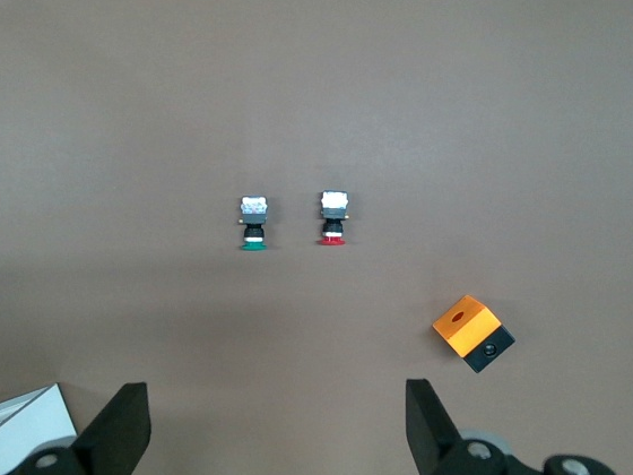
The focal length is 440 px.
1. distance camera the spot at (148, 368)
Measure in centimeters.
67.5 centimeters
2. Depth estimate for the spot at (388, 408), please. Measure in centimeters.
68.9 centimeters
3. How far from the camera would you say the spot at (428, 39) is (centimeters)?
62.6 centimeters
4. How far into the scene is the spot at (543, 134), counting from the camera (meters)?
0.644 meters
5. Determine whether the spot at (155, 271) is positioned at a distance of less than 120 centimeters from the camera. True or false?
true
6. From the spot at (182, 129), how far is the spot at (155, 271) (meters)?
0.218 meters
